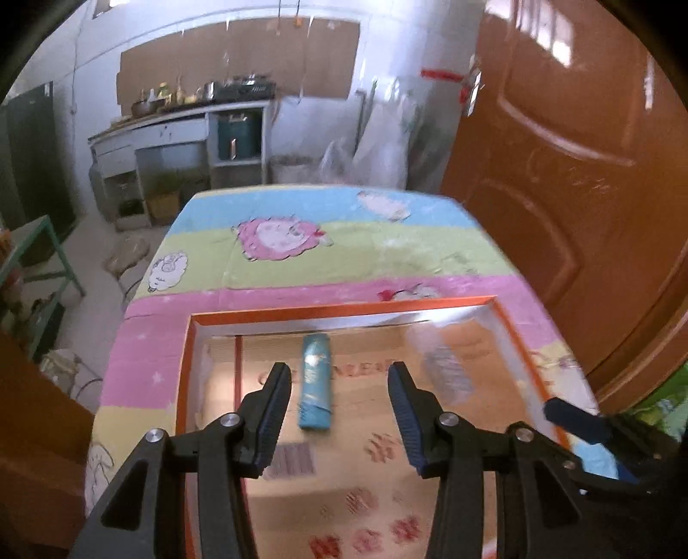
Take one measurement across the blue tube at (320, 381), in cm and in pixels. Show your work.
Actual size ≈ 2.1 cm
Opposite edges: (302, 381), (331, 382)
Apparent size = √((331 − 302)² + (382 − 381)²) = 29 px
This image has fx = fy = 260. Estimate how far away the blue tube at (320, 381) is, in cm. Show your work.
Depth = focal length × actual size / apparent size = 260 × 2.1 / 29 = 18.8 cm
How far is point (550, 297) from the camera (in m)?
0.500
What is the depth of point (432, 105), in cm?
123.2
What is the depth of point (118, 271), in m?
0.772
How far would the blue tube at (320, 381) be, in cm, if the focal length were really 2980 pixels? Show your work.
Depth = focal length × actual size / apparent size = 2980 × 2.1 / 29 = 215.8 cm
